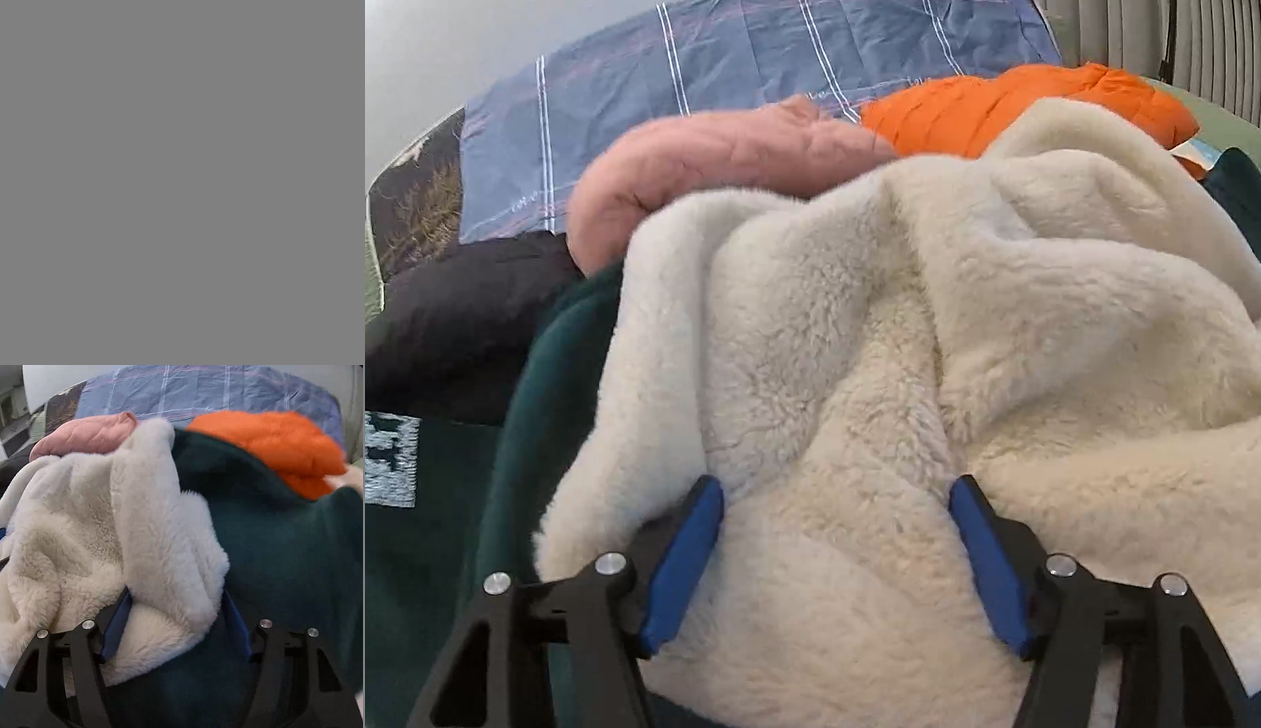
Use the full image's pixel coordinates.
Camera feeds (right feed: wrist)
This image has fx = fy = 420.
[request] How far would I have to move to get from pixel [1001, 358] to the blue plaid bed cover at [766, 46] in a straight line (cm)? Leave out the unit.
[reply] 93.6
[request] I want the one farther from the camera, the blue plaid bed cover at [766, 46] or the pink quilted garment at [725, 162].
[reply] blue plaid bed cover
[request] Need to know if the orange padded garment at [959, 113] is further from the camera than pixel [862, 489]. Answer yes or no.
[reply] Yes.
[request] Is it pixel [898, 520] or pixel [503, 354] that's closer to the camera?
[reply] pixel [898, 520]
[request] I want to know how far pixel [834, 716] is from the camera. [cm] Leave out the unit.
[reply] 6.4
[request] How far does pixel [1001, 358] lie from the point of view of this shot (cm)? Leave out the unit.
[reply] 10.4
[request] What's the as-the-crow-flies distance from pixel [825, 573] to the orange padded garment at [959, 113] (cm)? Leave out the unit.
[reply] 36.0
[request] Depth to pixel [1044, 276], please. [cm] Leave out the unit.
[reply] 10.1
